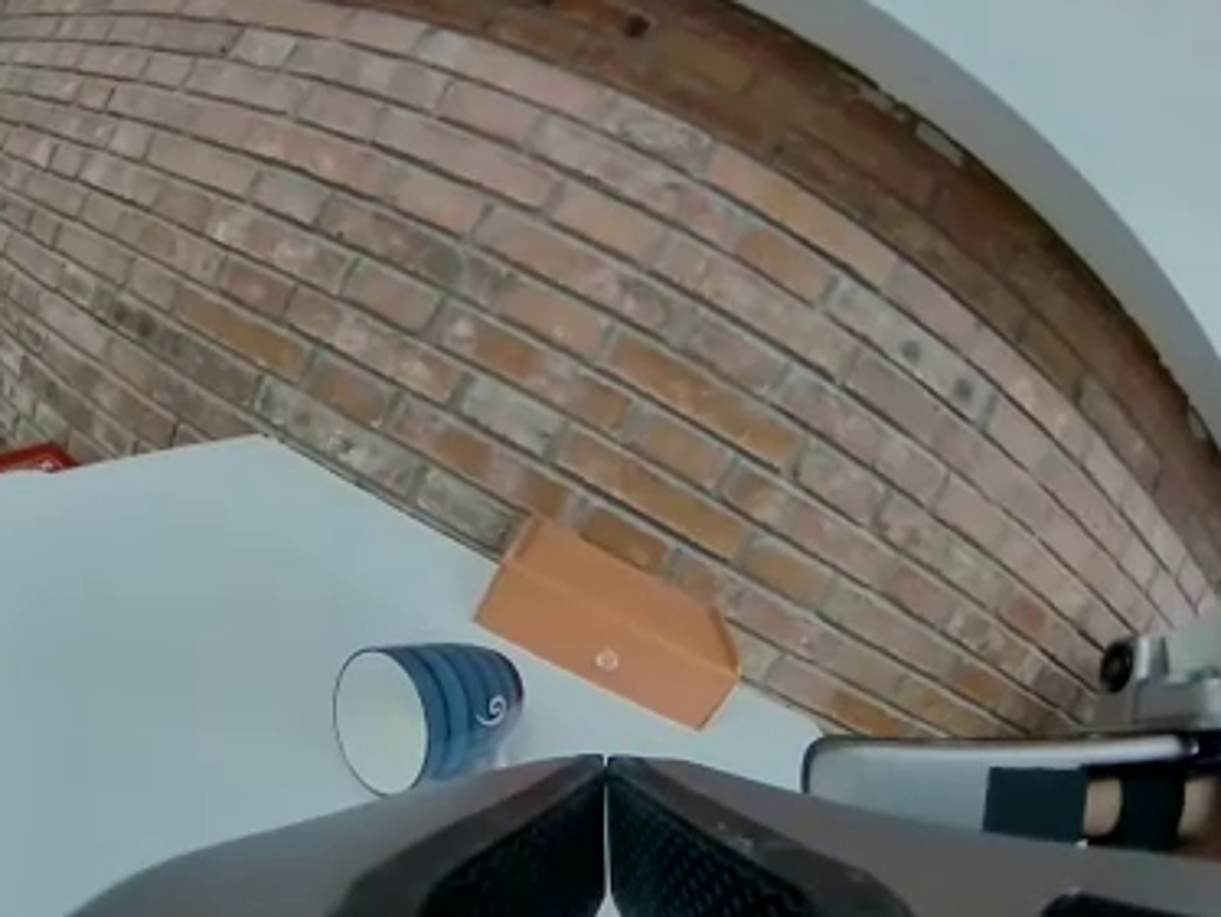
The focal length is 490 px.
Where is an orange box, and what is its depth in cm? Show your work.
Position in the image: (566, 602)
Endpoints: (500, 566), (737, 685)
Size in pixels = sqrt((737 - 500)^2 + (685 - 566)^2) = 265 px
True size ≈ 23.7 cm
Depth = focal length * true size / size in pixels = 490 * 23.7 / 265 = 43.8 cm
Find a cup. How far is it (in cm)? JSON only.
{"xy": [422, 713], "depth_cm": 21.4}
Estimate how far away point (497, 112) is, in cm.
43.6
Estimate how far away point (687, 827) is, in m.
0.07
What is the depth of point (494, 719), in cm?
25.3
